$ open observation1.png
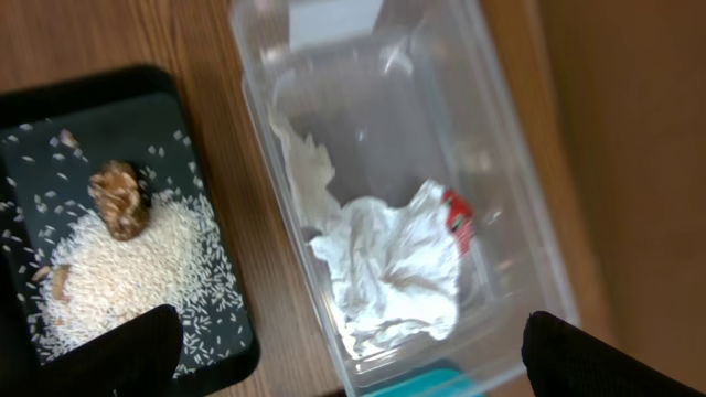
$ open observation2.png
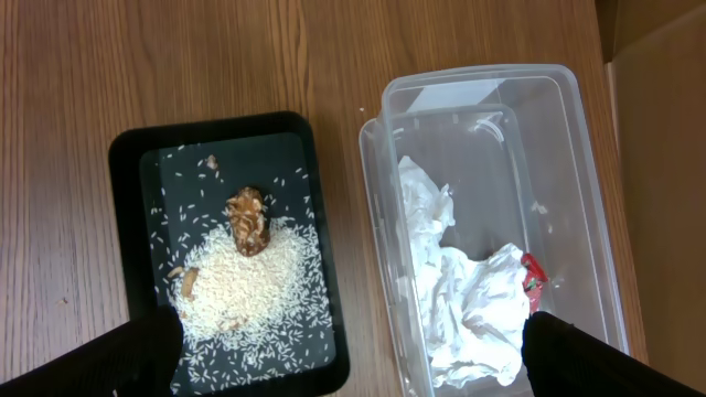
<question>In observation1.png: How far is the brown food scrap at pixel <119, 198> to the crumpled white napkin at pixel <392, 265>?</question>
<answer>From the brown food scrap at pixel <119, 198> to the crumpled white napkin at pixel <392, 265> it is 238 millimeters.</answer>
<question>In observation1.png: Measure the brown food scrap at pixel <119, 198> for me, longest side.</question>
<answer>At its longest, the brown food scrap at pixel <119, 198> measures roughly 65 millimeters.</answer>
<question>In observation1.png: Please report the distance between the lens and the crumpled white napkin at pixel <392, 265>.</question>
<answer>The camera is separated from the crumpled white napkin at pixel <392, 265> by 323 millimeters.</answer>
